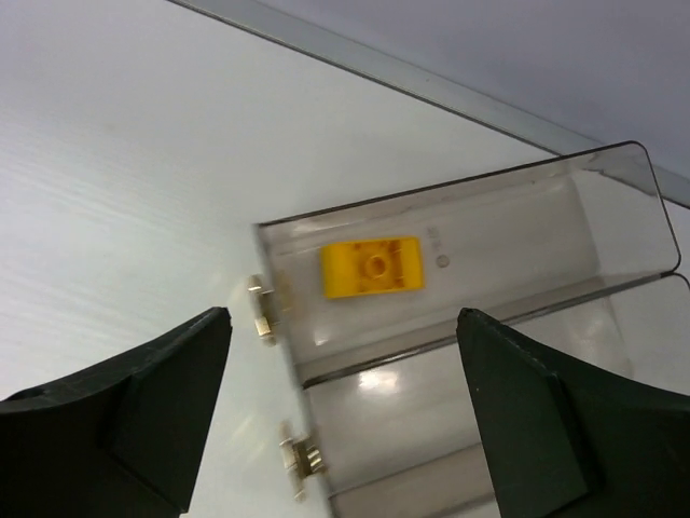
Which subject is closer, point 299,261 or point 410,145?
point 299,261

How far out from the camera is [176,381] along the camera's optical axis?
0.105 meters

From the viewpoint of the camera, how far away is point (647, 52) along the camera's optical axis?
243 mm

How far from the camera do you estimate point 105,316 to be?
247 millimetres

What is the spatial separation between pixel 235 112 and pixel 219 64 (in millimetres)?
35

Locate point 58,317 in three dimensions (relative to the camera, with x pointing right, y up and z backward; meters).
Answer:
(-0.163, -0.035, -0.243)

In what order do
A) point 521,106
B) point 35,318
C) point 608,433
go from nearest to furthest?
point 608,433 < point 35,318 < point 521,106

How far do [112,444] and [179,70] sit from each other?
0.837 feet

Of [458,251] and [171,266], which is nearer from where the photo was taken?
[171,266]

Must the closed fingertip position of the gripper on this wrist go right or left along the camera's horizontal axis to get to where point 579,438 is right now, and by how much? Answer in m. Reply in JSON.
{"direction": "right", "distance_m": 0.040}

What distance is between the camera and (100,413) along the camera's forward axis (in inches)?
2.88

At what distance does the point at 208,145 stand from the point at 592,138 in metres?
0.281

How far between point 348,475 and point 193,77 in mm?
268

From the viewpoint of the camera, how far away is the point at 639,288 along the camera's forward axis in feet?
0.981

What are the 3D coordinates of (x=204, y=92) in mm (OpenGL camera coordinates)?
(-88, 106, -271)

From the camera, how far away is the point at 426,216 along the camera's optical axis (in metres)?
0.284

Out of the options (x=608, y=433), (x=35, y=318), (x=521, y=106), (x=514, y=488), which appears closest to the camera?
(x=608, y=433)

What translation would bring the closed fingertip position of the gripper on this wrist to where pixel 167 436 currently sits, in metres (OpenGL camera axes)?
(-0.041, -0.022, 0.049)

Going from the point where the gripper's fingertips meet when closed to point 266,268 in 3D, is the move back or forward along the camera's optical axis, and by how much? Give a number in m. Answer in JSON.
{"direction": "forward", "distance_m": 0.116}

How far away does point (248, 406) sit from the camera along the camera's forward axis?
254 millimetres

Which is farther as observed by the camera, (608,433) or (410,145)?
(410,145)

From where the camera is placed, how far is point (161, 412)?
0.314 ft

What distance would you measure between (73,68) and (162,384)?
0.252 metres

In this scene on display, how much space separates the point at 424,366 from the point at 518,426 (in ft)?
0.590

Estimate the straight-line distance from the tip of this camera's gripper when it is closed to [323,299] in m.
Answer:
0.119

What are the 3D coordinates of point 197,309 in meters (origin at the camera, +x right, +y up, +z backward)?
(-0.086, -0.031, -0.256)

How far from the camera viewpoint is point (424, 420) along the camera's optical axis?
0.882 feet
